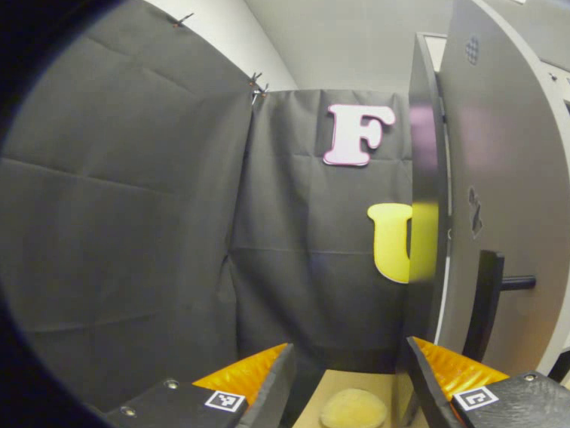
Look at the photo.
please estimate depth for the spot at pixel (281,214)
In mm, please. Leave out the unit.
904
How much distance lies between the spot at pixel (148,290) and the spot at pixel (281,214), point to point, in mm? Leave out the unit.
558
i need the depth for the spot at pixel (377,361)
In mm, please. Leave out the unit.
720
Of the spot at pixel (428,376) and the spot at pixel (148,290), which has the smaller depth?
spot at pixel (428,376)
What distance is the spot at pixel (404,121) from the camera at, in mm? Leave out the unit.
877
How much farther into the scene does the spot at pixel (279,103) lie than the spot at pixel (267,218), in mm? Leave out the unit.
158
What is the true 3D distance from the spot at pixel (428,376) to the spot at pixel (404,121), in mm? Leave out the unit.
1066
